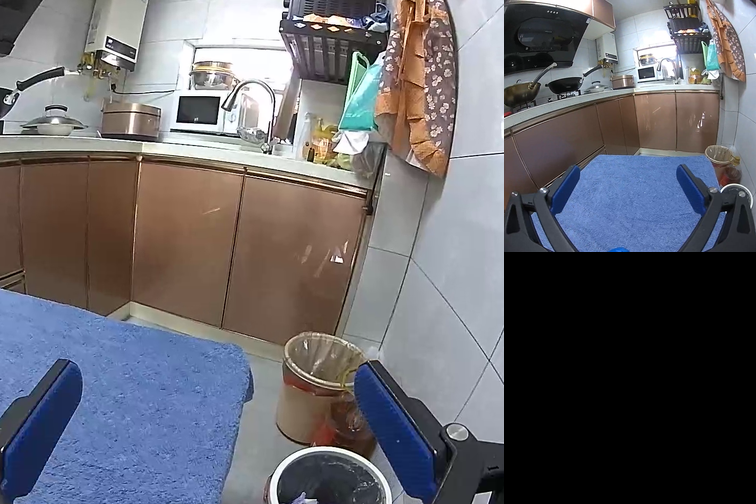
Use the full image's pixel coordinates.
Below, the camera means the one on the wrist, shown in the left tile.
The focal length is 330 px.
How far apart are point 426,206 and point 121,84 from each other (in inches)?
71.65

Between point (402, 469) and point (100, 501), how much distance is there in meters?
0.31

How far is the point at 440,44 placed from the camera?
1.985ft

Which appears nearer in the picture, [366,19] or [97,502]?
[97,502]

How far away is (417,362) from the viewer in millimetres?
646

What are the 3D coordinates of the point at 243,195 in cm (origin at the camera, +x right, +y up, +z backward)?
(-3.2, 21.0, -120.0)

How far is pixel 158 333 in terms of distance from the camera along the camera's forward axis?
550mm

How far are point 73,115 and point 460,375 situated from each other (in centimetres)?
190.7

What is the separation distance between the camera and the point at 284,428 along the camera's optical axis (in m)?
0.92

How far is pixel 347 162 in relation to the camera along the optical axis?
120.3 centimetres

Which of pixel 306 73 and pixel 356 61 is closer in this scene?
pixel 356 61

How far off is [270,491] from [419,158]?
0.82m

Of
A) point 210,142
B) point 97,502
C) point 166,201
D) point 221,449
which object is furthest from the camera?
point 210,142

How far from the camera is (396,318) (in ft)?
3.02

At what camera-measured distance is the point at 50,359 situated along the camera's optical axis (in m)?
0.42

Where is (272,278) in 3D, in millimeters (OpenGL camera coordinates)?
(77, -101, -1246)

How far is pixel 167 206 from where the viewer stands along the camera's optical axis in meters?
1.28
